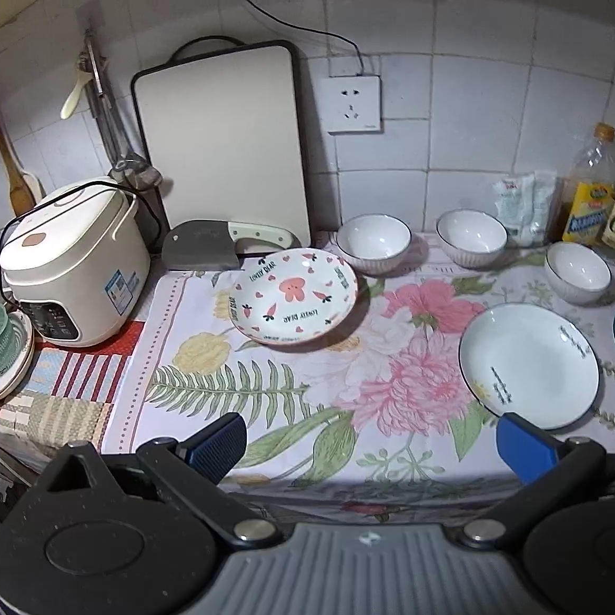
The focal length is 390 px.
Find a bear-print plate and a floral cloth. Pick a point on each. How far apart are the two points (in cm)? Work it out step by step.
Bear-print plate: pixel (294, 295), depth ≈ 60.5 cm
Floral cloth: pixel (367, 423), depth ≈ 47.2 cm
Offset across the image ≈ 20.2 cm
Depth offset = 60.5 − 47.2 = 13.3 cm
Distance = √(offset across the image² + depth offset²) = √(20.2² + 13.3²) = 24.2 cm
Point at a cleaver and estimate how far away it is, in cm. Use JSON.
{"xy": [194, 245], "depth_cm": 63.0}
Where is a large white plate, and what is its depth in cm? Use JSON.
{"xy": [525, 359], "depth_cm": 51.5}
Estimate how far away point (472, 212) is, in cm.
64.7
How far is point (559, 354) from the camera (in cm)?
51.5
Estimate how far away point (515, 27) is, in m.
0.41
